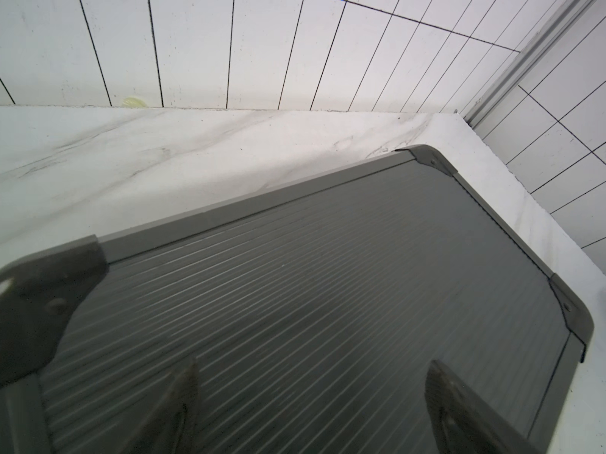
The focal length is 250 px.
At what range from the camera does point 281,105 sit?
1.222ft

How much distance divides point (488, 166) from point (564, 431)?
398mm

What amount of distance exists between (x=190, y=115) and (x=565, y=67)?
2.202ft

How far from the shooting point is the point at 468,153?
1.631 feet

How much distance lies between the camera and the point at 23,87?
0.237 meters

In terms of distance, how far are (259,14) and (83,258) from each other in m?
0.290

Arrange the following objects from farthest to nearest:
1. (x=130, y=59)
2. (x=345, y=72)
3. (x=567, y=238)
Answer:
(x=567, y=238) > (x=345, y=72) > (x=130, y=59)

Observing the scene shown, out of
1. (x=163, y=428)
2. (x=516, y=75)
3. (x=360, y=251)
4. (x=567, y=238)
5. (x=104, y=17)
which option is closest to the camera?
(x=163, y=428)

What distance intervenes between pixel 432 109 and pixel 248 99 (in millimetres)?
399

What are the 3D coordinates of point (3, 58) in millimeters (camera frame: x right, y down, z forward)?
(-260, -136, 219)

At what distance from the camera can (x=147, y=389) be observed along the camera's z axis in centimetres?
14.6

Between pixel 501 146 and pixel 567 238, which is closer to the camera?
pixel 567 238

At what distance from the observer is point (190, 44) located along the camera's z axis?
26.9 cm

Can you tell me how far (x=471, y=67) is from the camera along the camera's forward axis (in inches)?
19.24

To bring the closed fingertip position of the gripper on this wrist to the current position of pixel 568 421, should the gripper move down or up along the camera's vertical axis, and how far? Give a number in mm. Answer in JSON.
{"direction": "down", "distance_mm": 132}

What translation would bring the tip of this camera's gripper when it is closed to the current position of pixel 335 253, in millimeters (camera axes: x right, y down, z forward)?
(26, -31, 103)

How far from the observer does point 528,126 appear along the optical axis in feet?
1.771

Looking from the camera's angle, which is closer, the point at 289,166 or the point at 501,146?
the point at 289,166

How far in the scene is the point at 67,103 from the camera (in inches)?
10.15

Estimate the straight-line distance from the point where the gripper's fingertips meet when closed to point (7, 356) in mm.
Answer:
98

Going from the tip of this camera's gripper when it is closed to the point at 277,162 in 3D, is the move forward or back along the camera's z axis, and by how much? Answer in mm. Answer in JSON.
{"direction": "forward", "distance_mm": 213}

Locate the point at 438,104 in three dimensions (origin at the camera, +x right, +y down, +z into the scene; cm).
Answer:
(28.1, -23.9, 53.1)

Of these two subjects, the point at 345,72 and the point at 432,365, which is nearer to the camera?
the point at 432,365

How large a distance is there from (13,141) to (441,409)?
0.346 metres

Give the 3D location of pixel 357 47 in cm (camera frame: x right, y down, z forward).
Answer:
(7.6, -23.6, 35.8)

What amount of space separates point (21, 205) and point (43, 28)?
14.5cm

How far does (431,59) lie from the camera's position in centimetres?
43.2
